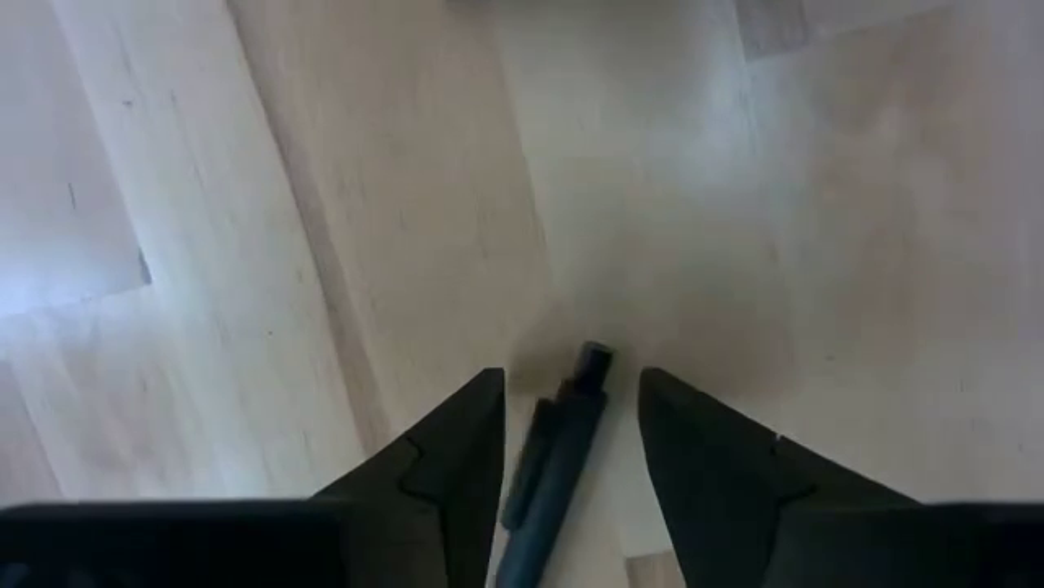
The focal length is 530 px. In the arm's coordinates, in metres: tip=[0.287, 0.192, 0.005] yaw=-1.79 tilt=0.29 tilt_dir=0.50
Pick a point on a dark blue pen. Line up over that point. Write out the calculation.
Dark blue pen: pixel (555, 449)
Where the gripper would land: (575, 392)
Gap right in the image ≈ -0.003 m
Gap up in the image ≈ -0.009 m
Image right, in the arm's axes = (cos(yaw), sin(yaw)) = (cos(-1.79), sin(-1.79)) = (-0.217, -0.976)
Image up, in the arm's axes = (-sin(yaw), cos(yaw)) = (0.976, -0.217)
Move = gap right × image right + gap up × image up = -0.003 × (-0.217, -0.976) + (-0.009) × (0.976, -0.217) = (-0.008, 0.005) m
New position = tip + move = (0.287, 0.192) + (-0.008, 0.005) = (0.279, 0.197) m
Length of the move = √((-0.008)² + 0.005²) = 0.009 m
Already lined up (within 0.02 m)? 0.009 < 0.02, so yes
